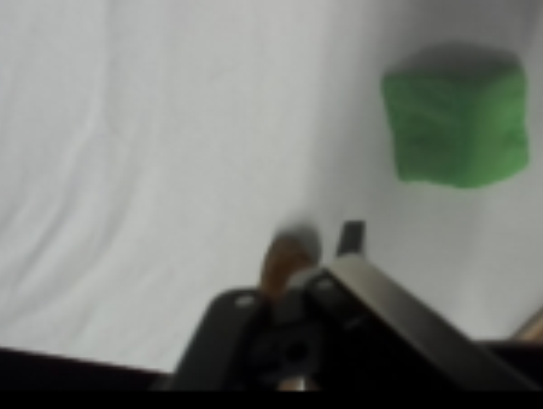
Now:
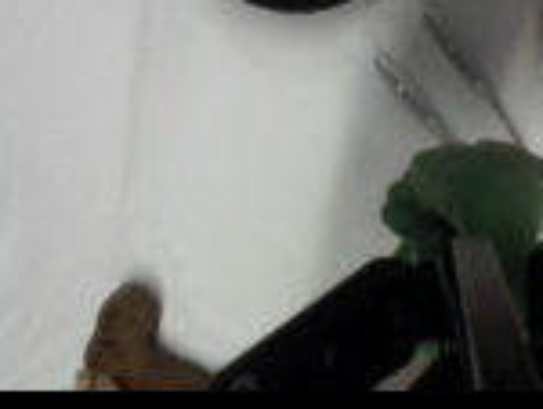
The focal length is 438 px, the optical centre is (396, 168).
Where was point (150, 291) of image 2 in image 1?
[303, 243]
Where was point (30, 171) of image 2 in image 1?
[172, 108]
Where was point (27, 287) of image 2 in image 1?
[169, 241]
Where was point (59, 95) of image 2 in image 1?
[204, 14]
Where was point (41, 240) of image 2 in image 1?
[184, 187]
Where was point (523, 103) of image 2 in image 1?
out of view
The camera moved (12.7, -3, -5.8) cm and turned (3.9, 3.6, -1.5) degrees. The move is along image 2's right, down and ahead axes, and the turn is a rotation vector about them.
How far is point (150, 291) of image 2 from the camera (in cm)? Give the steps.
In image 1: (303, 243)
Lens distortion: small
Corrected for the turn = (303, 243) rotated by (-3.9, -3.6, 1.5) degrees = (270, 273)
Parallax in x = 270 − 150 = 120 px
Pixels from centre = 270 − 396 = -126 px
Depth = (focal length × move right − pixels from centre × move ahead) / parallax = (438 × 12.7 − (-126) × (-5.8)) / 120 = (5562.6 − 730.8) / 120 = 4831.8 / 120 = 40.3 cm
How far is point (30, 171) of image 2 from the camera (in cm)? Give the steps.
In image 1: (172, 108)
Lens distortion: small
Corrected for the turn = (172, 108) rotated by (-3.9, -3.6, 1.5) degrees = (139, 130)
Parallax in x = 139 − 30 = 109 px
Pixels from centre = 139 − 396 = -257 px
Depth = (focal length × move right − pixels from centre × move ahead) / parallax = (438 × 12.7 − (-257) × (-5.8)) / 109 = (5562.6 − 1490.6) / 109 = 4072 / 109 = 37.4 cm
